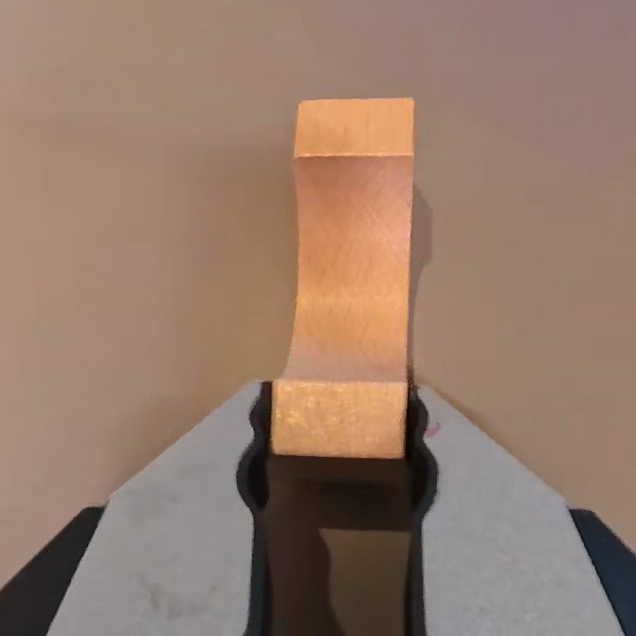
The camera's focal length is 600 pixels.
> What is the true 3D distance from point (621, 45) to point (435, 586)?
about 181mm
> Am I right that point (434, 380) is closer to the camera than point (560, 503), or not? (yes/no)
no
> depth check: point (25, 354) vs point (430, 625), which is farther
point (25, 354)
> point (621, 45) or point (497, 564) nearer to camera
point (497, 564)
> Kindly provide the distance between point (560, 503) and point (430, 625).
about 34mm
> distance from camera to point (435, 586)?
about 73mm
